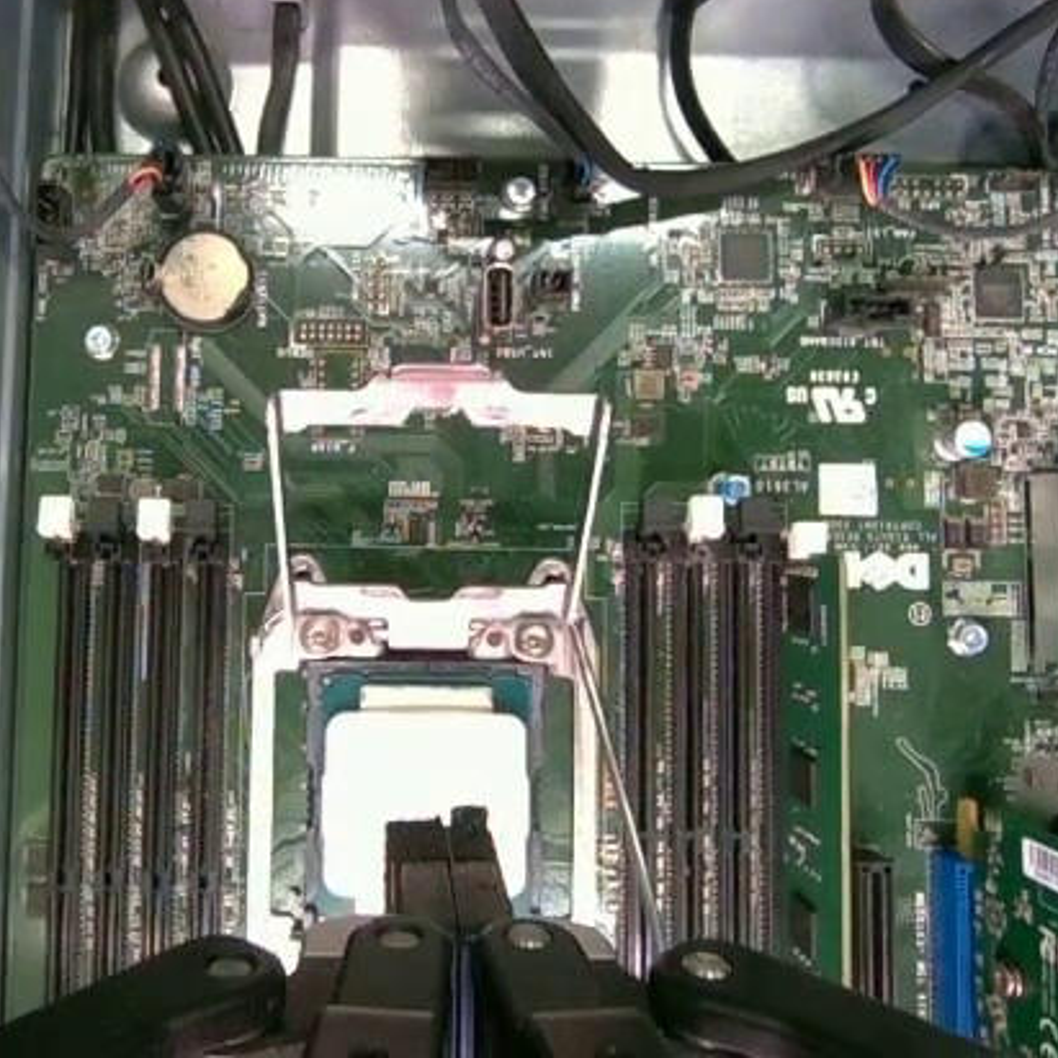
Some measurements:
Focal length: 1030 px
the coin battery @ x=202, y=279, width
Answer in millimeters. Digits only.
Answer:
22
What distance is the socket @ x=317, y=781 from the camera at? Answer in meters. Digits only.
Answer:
0.217
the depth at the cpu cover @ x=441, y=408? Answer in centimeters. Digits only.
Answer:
22.9
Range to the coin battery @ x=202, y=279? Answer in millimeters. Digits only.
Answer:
227
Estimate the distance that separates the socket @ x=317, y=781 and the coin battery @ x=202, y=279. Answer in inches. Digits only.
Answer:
4.4
